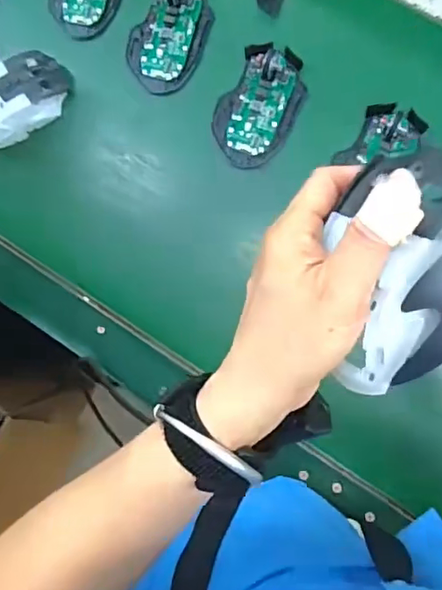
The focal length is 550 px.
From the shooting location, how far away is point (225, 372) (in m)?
0.257

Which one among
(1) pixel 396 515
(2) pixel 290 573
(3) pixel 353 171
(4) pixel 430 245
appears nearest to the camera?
(4) pixel 430 245

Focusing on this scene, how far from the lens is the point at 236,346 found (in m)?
0.256

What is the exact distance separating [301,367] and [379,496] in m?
0.330

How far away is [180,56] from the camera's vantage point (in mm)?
544

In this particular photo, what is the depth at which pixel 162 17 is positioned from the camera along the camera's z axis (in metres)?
0.543

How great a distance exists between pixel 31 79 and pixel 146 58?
11.6 cm

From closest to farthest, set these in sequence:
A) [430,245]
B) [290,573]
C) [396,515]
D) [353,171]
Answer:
[430,245] < [353,171] < [290,573] < [396,515]

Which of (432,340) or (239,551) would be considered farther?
(239,551)

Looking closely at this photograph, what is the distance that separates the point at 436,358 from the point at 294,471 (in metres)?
0.306

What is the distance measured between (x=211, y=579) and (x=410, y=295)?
0.743 feet

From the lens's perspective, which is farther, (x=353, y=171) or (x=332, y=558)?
(x=332, y=558)

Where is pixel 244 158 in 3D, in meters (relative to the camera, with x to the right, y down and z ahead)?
(0.023, -0.131, 0.530)

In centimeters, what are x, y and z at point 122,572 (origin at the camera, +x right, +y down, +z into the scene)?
(-5.1, 14.3, 28.7)

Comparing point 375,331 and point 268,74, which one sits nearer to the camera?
point 375,331

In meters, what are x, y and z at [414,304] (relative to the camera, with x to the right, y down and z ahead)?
(0.081, 0.004, 0.232)

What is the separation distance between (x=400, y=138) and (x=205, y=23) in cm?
22.6

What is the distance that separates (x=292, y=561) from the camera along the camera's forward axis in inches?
14.19

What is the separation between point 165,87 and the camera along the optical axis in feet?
1.792

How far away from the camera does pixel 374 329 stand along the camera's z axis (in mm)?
245

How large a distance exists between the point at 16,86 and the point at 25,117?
1.19 inches

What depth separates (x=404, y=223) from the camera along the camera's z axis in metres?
0.226

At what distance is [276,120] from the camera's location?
52.8 cm
